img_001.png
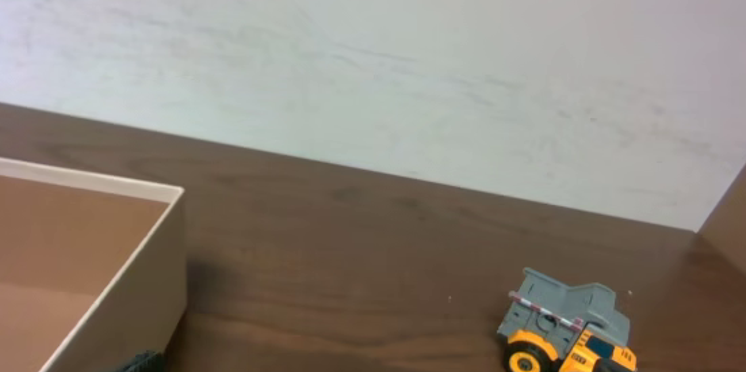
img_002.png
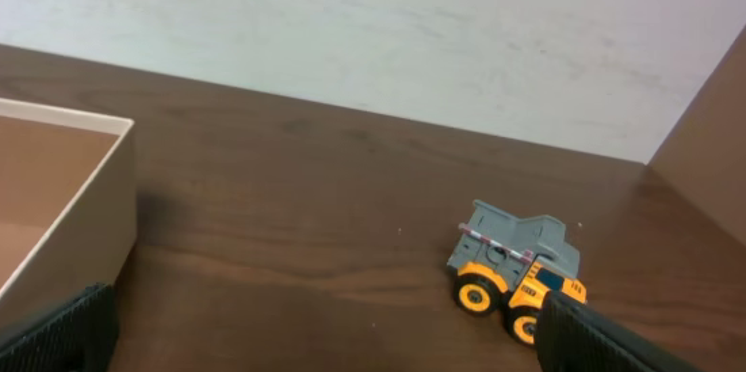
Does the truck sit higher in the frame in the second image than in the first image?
yes
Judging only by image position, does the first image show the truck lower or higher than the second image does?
lower
